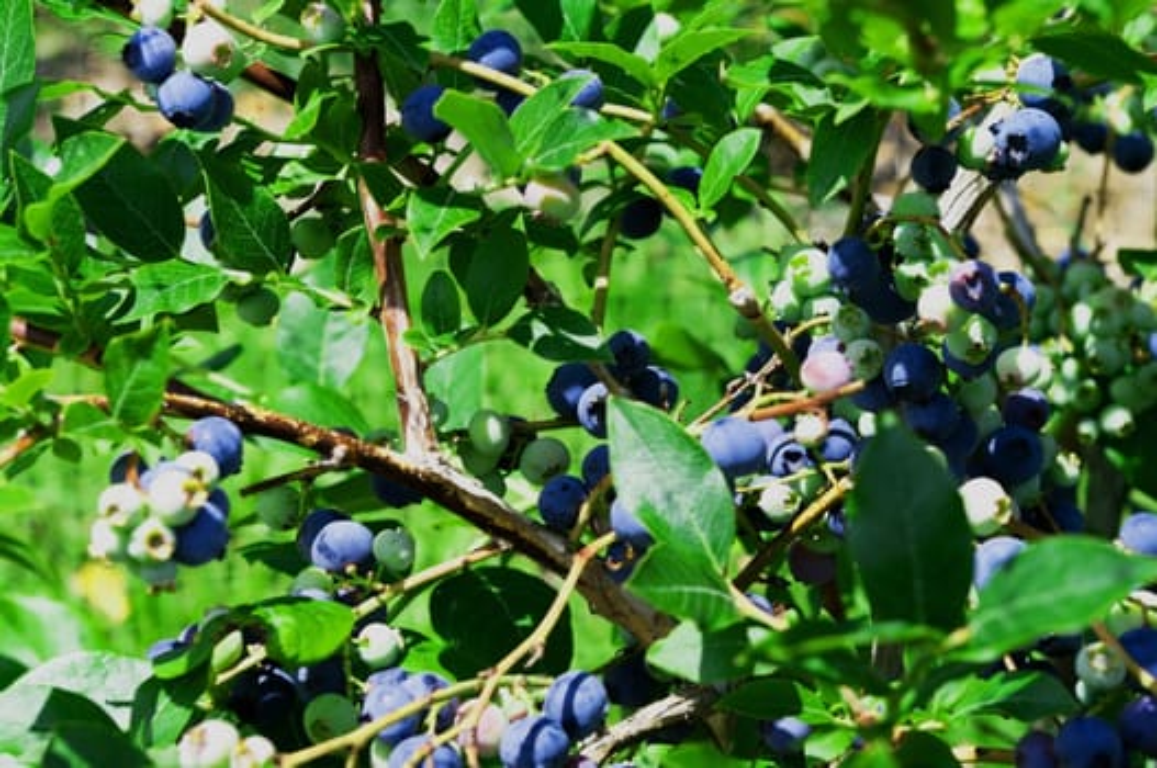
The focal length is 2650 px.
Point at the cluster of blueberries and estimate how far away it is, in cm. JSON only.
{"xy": [170, 505], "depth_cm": 53.5}
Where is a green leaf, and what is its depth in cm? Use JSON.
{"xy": [675, 512], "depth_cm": 54.3}
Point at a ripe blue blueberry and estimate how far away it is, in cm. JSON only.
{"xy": [1024, 143], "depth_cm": 65.1}
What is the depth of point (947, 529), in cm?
48.9
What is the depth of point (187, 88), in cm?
63.7
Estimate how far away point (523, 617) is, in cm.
67.8
